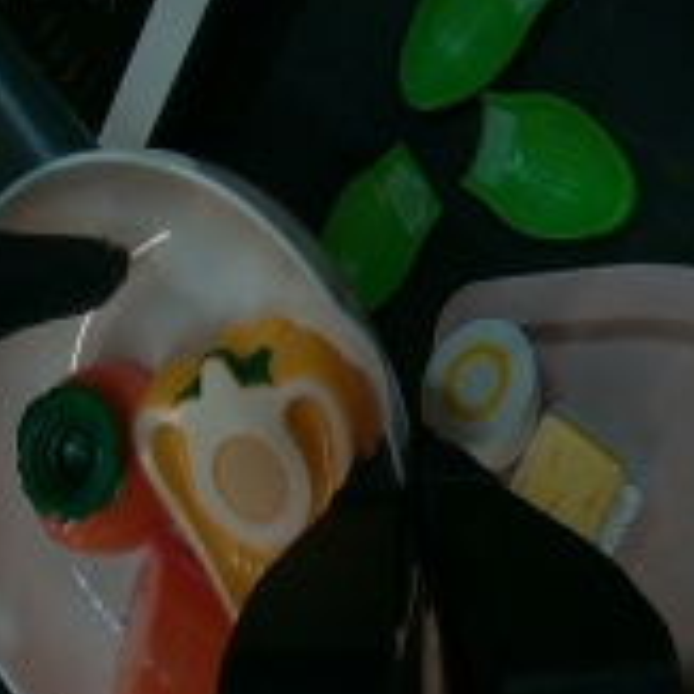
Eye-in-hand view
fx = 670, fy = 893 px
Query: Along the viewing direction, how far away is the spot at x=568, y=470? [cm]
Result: Around 20.3 cm.
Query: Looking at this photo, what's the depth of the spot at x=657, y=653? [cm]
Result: Around 7.0 cm.
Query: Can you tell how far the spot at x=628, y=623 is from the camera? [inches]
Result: Around 2.9 in.
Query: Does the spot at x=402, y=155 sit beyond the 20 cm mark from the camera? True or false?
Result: True.
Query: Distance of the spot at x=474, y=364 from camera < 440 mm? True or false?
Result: True.
